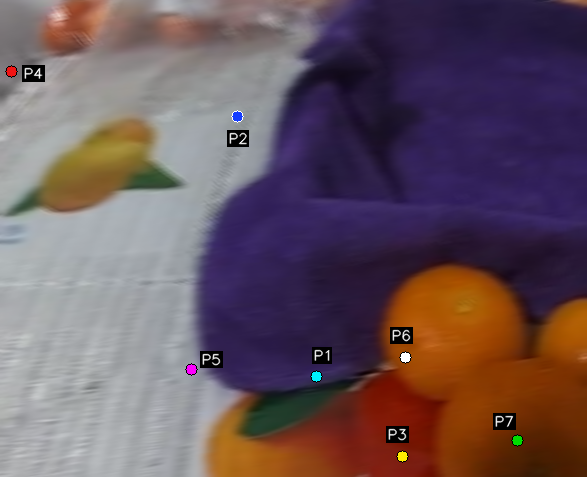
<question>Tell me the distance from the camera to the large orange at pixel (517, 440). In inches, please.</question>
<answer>approx. 4.2 in</answer>
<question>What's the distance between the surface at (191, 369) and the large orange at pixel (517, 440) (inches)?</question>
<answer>approx. 4.0 in</answer>
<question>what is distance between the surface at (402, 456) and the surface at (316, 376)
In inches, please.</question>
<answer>approx. 1.3 in</answer>
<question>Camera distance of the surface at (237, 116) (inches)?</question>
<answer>approx. 10.6 in</answer>
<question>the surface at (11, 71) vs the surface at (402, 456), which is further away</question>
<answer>the surface at (11, 71)</answer>
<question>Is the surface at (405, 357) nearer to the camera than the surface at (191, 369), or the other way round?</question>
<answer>the surface at (405, 357)</answer>
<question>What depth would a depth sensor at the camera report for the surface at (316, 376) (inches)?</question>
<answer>approx. 6.2 in</answer>
